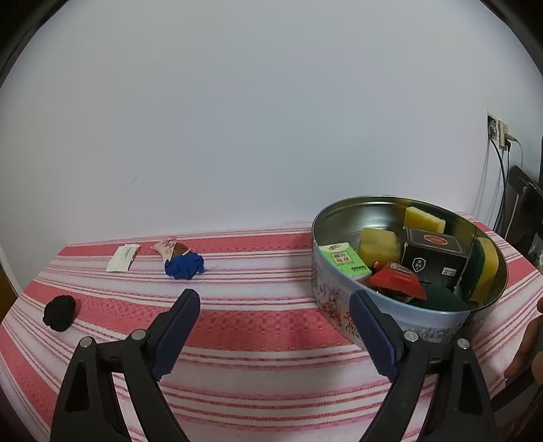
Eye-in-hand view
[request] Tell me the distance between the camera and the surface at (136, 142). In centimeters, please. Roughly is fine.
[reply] 31
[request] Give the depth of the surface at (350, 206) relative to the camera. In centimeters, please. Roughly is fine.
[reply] 30
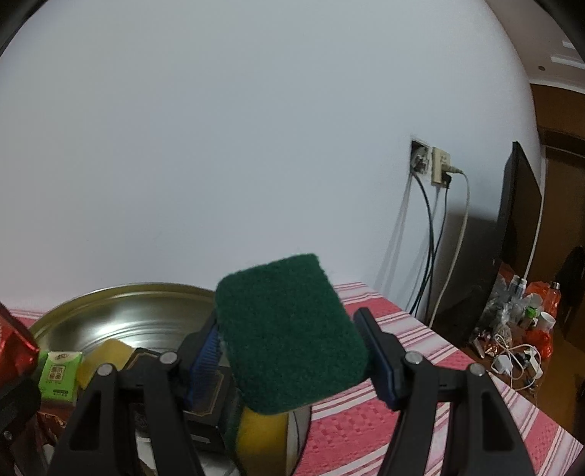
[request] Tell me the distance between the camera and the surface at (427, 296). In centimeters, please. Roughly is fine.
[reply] 58
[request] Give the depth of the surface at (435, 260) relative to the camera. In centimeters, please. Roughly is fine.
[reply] 55
